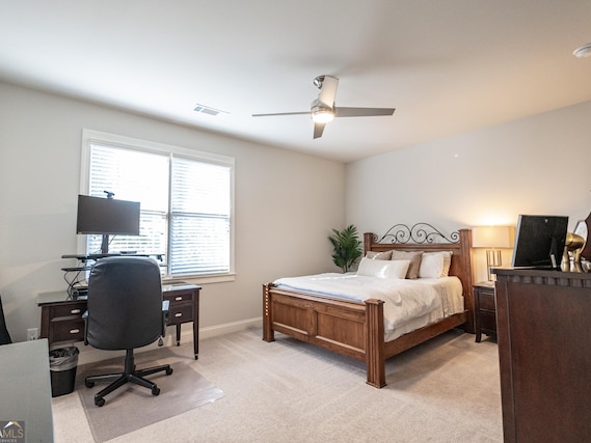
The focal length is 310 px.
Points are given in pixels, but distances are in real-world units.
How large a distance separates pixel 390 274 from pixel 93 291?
338cm

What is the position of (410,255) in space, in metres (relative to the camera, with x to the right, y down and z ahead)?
(1.69, 0.50, 4.55)

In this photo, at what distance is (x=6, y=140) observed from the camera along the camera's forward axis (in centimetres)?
293

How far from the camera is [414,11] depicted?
6.91 ft

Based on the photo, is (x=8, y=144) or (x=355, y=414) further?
(x=8, y=144)

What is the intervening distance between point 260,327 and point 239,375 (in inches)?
65.3

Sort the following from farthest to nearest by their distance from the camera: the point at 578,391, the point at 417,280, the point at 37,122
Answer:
the point at 417,280
the point at 37,122
the point at 578,391

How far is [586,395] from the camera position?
3.71 feet

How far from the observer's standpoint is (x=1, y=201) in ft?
9.45

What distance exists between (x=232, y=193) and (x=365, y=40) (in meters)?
2.75

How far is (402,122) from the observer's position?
410 cm

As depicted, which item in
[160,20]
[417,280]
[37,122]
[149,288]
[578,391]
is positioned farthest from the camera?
[417,280]

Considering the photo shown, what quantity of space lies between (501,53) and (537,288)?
2250 mm

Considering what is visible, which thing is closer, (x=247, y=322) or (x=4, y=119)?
(x=4, y=119)

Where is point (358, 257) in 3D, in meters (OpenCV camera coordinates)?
(1.18, 0.68, 5.77)

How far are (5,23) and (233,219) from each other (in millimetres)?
2934

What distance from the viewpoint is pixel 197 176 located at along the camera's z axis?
4.23m

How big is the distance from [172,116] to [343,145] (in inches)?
103

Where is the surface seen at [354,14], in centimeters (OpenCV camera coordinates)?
(41, -143, 213)

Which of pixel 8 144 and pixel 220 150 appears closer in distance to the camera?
pixel 8 144

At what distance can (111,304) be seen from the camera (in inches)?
96.3

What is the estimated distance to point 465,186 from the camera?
14.8 feet

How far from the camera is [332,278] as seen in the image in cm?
414
